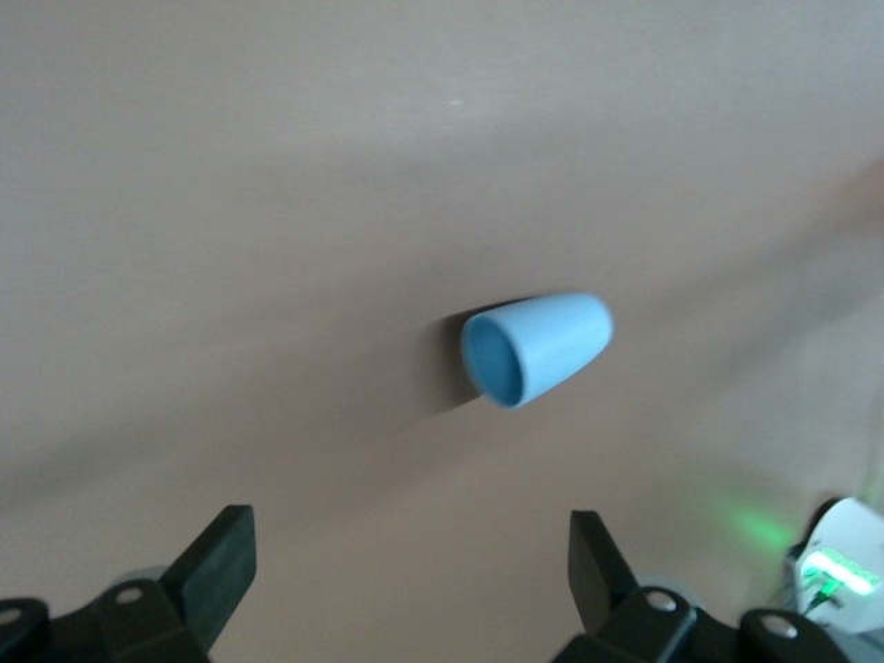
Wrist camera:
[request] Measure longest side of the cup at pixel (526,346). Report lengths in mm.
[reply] 126 mm
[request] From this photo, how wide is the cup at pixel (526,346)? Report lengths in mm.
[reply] 70 mm
